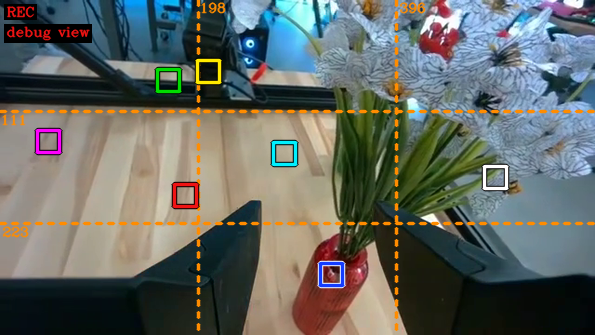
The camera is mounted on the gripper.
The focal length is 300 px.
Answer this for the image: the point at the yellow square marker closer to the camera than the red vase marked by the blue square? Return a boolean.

False

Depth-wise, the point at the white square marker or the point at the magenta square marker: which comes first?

The point at the white square marker

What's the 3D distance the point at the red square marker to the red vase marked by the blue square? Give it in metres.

0.264 m

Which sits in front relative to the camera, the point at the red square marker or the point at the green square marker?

The point at the red square marker

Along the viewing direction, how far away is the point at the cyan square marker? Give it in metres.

0.544 m

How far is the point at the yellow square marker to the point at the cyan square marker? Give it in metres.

0.214 m

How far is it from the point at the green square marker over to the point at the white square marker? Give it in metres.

0.617 m

